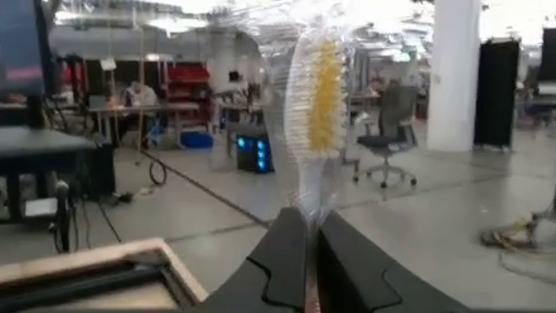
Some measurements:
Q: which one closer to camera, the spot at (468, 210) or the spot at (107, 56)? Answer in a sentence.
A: The closer one is the spot at (468, 210).
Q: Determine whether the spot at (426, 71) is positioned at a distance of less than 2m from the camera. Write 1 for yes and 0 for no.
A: 0
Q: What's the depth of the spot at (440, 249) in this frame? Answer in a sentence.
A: The camera is 2.82m from the spot at (440, 249).
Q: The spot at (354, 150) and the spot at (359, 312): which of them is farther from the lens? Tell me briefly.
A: the spot at (354, 150)
